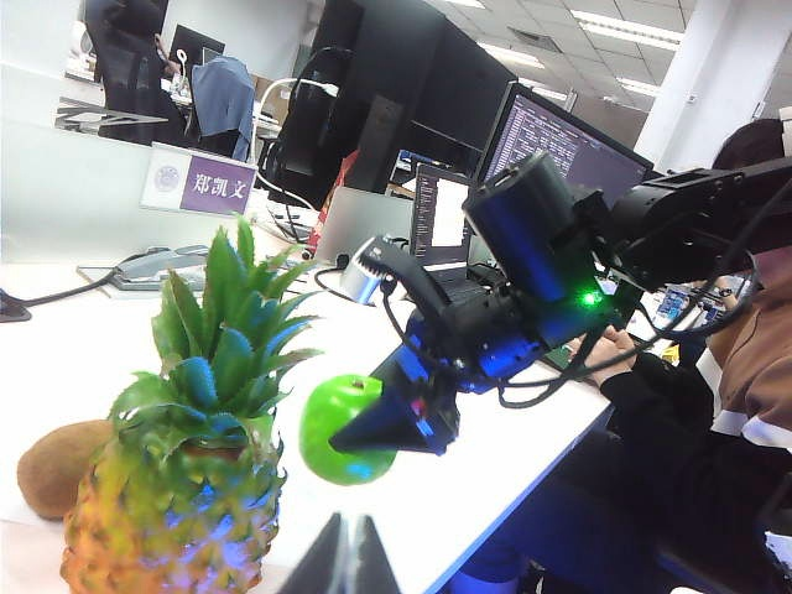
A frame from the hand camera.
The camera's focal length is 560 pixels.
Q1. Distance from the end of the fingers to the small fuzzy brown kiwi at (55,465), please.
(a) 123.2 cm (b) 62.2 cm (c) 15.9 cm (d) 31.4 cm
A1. d

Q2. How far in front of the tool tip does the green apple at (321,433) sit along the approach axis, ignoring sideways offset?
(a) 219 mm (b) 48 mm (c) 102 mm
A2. a

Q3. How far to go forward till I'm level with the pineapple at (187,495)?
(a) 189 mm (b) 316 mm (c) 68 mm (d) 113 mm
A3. d

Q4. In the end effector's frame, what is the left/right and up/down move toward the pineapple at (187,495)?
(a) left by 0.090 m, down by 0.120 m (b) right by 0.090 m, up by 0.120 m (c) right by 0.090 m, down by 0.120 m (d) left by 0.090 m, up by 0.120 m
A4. a

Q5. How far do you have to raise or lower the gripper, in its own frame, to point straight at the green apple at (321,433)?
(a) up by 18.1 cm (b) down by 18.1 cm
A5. b

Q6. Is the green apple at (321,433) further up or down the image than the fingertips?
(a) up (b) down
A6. a

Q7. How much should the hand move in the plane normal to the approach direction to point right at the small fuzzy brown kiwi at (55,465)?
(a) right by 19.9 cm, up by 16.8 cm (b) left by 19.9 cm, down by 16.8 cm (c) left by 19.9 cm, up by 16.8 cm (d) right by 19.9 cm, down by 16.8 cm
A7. b

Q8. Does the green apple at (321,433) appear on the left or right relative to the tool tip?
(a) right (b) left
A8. b

